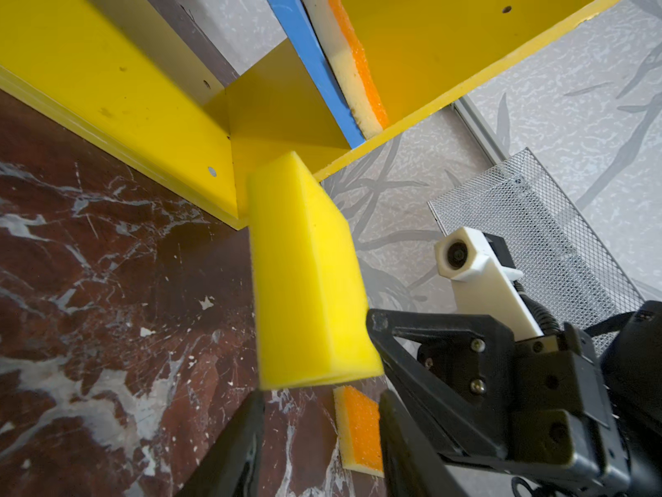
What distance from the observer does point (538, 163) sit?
46.3 cm

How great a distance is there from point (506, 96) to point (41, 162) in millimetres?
779

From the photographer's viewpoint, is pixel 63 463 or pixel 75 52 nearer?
pixel 63 463

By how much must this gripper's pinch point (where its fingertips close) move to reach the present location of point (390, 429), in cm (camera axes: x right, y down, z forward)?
(2.1, -0.3, -1.6)

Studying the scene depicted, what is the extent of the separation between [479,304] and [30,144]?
0.280m

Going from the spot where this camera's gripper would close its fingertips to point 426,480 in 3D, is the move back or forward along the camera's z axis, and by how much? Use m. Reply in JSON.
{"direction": "back", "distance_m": 0.035}

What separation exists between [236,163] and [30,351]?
0.719 ft

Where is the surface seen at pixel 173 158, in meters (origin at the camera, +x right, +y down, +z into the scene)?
(-0.123, -0.066, 0.211)

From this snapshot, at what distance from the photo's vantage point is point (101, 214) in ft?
0.508

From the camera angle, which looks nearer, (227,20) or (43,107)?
(43,107)

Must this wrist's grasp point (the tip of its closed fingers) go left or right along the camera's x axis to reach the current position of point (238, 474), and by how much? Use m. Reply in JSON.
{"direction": "left", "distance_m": 0.019}

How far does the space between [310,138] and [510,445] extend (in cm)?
23.6

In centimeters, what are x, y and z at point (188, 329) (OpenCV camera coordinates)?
(-9.3, 4.9, 17.7)

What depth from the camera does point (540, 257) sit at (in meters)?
0.519

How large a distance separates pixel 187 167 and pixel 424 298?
20.29 inches

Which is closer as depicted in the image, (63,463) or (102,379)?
(63,463)

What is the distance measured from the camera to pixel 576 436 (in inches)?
4.54

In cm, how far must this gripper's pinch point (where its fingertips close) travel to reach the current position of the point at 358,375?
3.1

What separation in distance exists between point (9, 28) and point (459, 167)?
0.679 metres

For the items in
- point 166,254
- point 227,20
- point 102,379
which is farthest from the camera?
point 227,20

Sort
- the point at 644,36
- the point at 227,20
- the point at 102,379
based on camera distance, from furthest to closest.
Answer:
the point at 644,36 > the point at 227,20 > the point at 102,379

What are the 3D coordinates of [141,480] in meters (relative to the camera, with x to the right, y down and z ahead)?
(-0.086, 0.098, 0.123)

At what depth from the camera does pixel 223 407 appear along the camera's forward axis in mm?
178

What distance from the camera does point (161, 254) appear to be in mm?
180

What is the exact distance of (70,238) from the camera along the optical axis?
135 millimetres

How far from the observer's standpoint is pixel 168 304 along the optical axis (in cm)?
17.1

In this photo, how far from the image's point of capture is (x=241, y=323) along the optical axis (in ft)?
0.734
